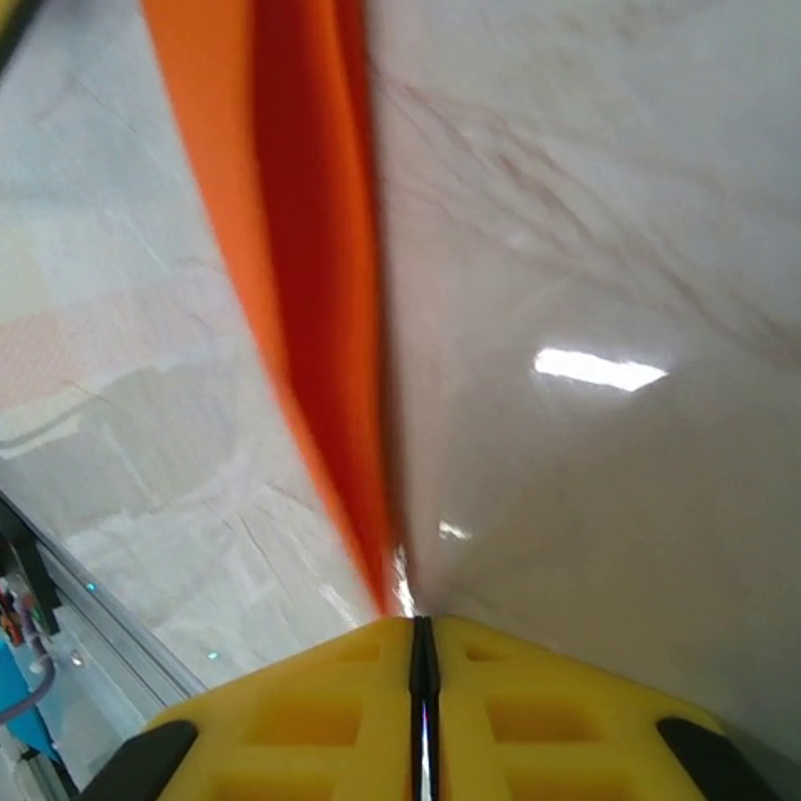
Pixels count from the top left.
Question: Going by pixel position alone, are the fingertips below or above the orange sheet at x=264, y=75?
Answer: below

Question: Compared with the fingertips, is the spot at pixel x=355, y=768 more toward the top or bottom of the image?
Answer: bottom

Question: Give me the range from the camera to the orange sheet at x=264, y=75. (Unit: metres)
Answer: 0.069

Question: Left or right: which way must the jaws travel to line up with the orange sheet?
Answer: left

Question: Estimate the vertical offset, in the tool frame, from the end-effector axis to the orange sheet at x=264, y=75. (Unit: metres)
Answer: 0.073 up

